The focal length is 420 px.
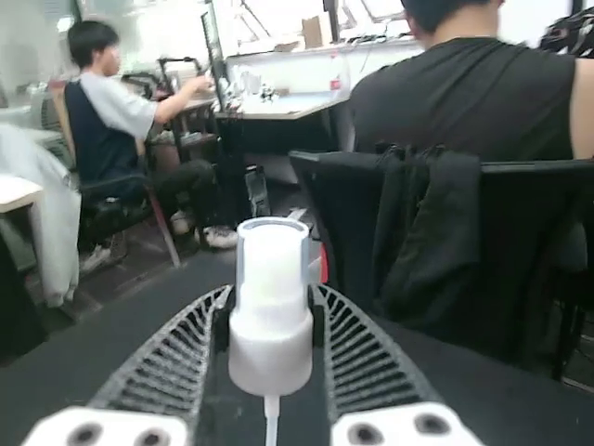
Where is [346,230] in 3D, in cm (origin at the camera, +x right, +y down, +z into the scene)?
(9.3, 2.0, 70.7)

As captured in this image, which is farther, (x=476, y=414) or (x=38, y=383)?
(x=38, y=383)

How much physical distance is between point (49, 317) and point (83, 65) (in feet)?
3.372

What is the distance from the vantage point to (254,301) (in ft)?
0.381

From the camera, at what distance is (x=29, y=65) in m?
2.338

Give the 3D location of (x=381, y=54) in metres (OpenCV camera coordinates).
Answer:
(0.441, -0.798, 2.053)

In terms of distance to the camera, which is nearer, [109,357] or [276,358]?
[276,358]

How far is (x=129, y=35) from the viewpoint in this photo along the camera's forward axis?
8.637ft

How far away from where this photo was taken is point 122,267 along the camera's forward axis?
2043mm

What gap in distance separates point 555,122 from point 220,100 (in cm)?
176.4

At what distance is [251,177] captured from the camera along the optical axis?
6.994ft

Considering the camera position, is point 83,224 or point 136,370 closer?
point 136,370

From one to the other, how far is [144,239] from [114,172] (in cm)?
59.0

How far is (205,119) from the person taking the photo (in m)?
2.077

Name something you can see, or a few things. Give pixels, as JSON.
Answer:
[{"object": "jacket", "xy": [427, 242]}, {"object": "dark chair", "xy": [535, 256]}]

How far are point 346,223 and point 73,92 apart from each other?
1.409 meters

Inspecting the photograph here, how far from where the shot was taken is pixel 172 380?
0.088 metres

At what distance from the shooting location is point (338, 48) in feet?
7.118
